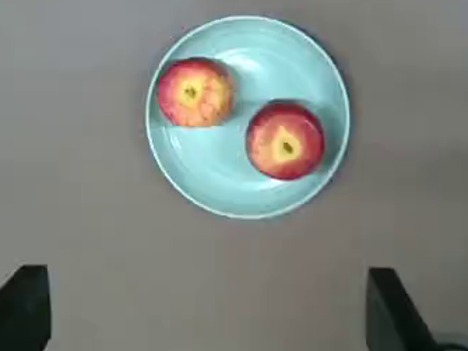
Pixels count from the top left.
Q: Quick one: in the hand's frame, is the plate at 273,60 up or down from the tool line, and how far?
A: up by 4.0 cm
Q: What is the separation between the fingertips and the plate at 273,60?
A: 39.8 cm
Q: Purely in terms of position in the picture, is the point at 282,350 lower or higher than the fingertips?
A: lower
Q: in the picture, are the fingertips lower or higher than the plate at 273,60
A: lower
